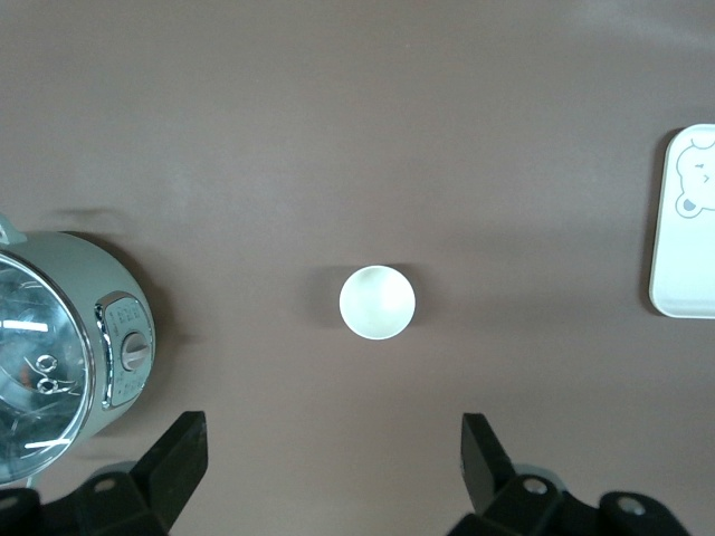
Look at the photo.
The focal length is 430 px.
What distance is the surface at (503, 335) from the camera at? No need to be exact. Tell me briefly. Answer: The camera is 0.53 metres from the surface at (503, 335).
Estimate the camera's range to the pot near (67, 347). No need to be exact. Tell me briefly. Answer: Somewhere near 0.50 metres.
From where this photo was taken, how far away is the surface at (310, 402)? No need to be exact. Tell me briefly. Answer: It's about 0.55 metres away.
